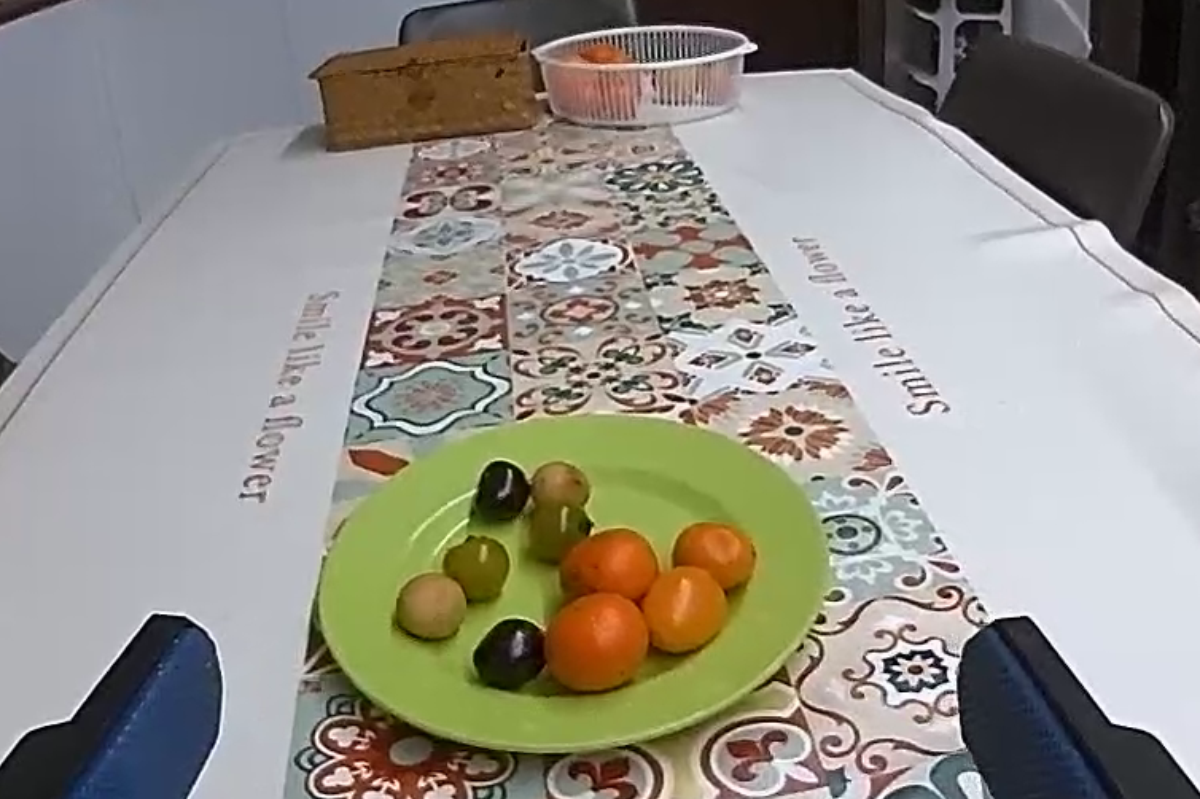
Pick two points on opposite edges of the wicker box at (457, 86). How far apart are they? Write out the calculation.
Actual size ≈ 25.2 cm
Edge pixels: (323, 102), (532, 78)
Size in the image = sqrt((532 - 323)^2 + (102 - 78)^2) = 210 px
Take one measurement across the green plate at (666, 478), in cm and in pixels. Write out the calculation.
Actual size ≈ 21.7 cm
Edge pixels: (319, 610), (826, 559)
Size in the image = sqrt((826 - 319)^2 + (610 - 559)^2) = 510 px
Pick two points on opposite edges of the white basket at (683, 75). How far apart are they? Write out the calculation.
Actual size ≈ 23.4 cm
Edge pixels: (541, 76), (740, 76)
Size in the image = 740 - 541 = 199 px
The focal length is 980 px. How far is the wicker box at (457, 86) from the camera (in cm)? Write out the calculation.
Depth = focal length * actual size / size in the image = 980 * 25.2 / 210 = 117.6 cm
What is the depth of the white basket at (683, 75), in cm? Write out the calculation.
Depth = focal length * actual size / size in the image = 980 * 23.4 / 199 = 115.2 cm
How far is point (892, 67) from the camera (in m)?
2.41
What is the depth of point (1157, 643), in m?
0.35
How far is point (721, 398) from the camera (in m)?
0.56
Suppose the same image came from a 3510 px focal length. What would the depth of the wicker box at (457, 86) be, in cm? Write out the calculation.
Depth = focal length * actual size / size in the image = 3510 * 25.2 / 210 = 421.2 cm
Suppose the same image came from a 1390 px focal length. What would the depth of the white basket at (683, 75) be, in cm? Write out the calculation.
Depth = focal length * actual size / size in the image = 1390 * 23.4 / 199 = 163.4 cm
